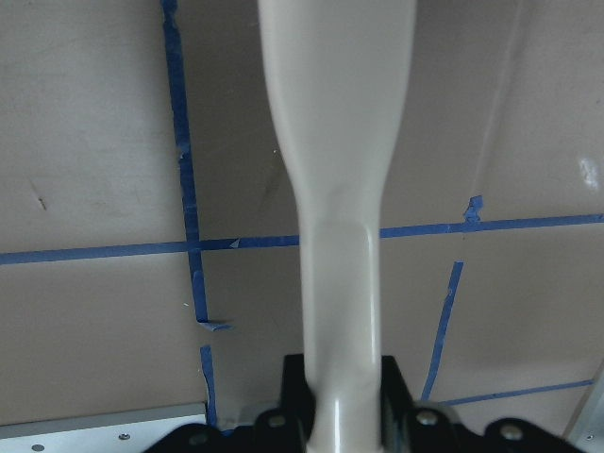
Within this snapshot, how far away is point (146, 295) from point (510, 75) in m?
0.337

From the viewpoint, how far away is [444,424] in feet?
0.362

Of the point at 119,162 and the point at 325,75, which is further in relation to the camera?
the point at 119,162

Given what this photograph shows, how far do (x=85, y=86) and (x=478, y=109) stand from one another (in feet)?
0.918

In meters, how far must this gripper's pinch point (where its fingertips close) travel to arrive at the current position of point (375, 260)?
0.051

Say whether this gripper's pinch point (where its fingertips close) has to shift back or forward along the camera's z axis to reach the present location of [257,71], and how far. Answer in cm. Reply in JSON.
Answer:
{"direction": "forward", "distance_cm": 13.3}

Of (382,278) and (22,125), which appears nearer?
(22,125)

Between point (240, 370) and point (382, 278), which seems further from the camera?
point (240, 370)

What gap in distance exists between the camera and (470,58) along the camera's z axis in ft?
1.034

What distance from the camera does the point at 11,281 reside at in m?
0.339

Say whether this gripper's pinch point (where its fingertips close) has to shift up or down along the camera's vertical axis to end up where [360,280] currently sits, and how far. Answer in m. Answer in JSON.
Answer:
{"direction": "up", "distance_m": 0.041}

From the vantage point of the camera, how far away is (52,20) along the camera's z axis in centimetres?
25.8

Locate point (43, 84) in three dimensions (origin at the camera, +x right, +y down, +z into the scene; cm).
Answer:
(-16.4, -9.1, 27.5)

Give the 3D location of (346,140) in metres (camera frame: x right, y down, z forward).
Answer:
(0.013, -0.027, 0.134)

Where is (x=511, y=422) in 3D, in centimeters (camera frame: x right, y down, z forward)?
(5.1, 4.8, 10.8)

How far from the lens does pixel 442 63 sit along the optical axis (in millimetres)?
313

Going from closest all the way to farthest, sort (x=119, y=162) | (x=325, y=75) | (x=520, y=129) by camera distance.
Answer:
(x=325, y=75), (x=119, y=162), (x=520, y=129)

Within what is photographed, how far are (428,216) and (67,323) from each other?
0.320 metres

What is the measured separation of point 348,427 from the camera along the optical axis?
5.58 inches

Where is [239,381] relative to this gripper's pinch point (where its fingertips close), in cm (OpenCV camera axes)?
(-7.8, 9.7, 27.9)

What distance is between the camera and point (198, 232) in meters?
0.347

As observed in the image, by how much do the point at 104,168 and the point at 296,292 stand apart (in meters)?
0.188

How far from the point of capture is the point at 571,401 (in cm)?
56.9

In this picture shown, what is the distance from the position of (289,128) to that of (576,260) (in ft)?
1.363

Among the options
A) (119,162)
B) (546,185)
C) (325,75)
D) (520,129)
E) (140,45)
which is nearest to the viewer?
(325,75)

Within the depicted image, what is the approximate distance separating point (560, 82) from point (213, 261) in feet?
1.010

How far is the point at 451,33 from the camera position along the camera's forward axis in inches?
11.97
